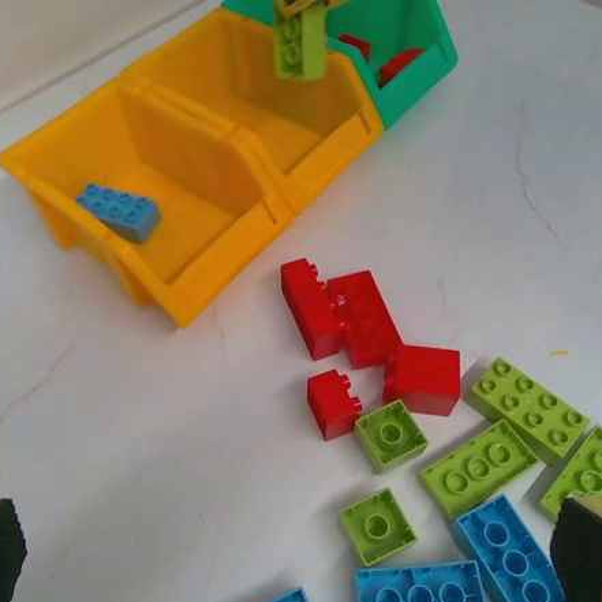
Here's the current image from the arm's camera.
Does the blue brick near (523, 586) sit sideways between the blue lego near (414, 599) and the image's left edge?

no

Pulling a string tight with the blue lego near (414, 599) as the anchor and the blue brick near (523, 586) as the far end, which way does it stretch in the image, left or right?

right

